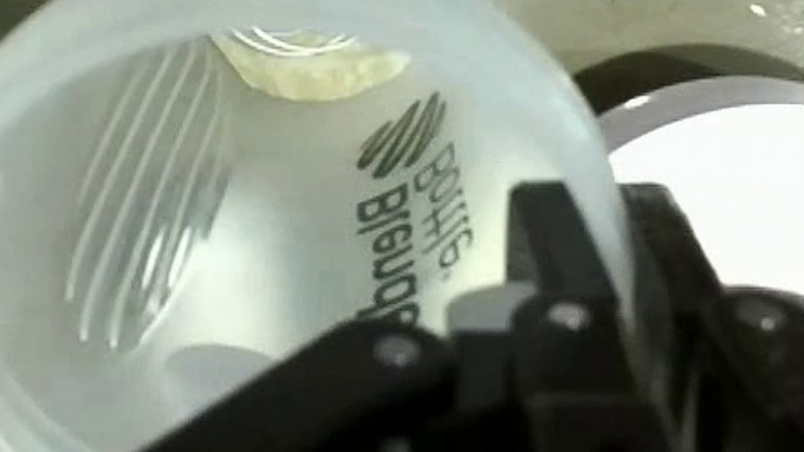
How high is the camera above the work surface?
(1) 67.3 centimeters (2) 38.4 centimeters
(2)
